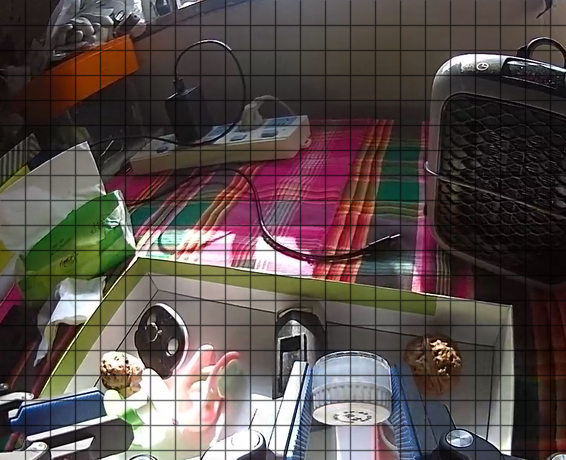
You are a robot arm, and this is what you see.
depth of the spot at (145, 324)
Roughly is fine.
21 cm

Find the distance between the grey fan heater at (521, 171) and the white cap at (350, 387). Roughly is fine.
14 cm

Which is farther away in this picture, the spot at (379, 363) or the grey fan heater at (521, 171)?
The grey fan heater at (521, 171)

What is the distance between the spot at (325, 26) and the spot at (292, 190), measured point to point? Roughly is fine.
29 cm

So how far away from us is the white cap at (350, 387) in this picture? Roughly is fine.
10 cm

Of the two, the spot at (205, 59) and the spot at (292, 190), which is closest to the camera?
The spot at (292, 190)

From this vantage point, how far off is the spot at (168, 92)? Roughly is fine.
59 cm

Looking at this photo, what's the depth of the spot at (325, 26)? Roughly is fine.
44 cm

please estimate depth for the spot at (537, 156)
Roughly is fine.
14 cm

